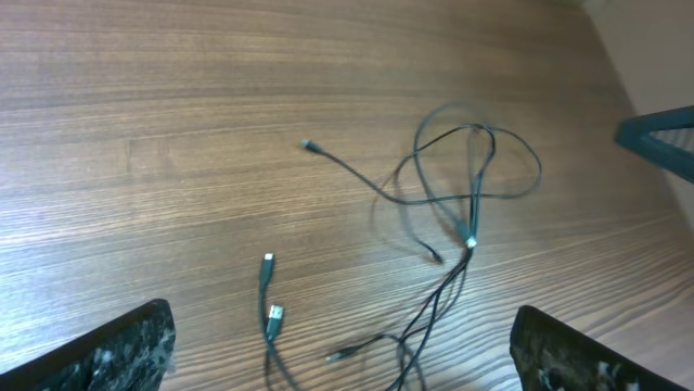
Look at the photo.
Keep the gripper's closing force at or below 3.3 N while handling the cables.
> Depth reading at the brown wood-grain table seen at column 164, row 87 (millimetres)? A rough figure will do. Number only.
411
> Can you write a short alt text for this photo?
Several thin dark cables lie on a brown wood-grain surface, with gripper fingers at the bottom edge.
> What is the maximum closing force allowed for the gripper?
3.3 N
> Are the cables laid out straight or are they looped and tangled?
They are loosely looped and tangled across one another.
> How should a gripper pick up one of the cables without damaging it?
Grip gently near the connector and lift slowly.
